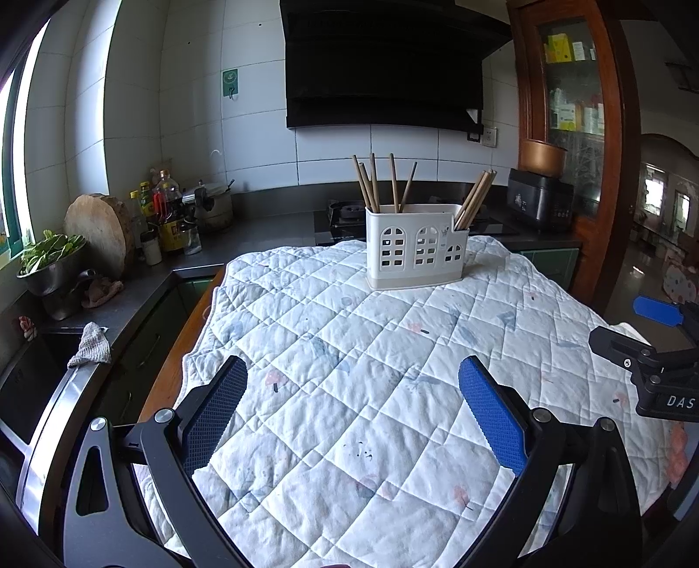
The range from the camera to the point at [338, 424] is 24.9 cm.
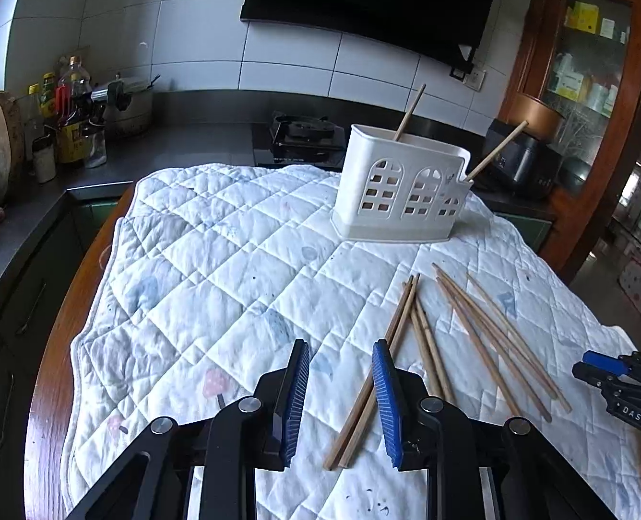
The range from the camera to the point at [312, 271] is 32.9 cm.
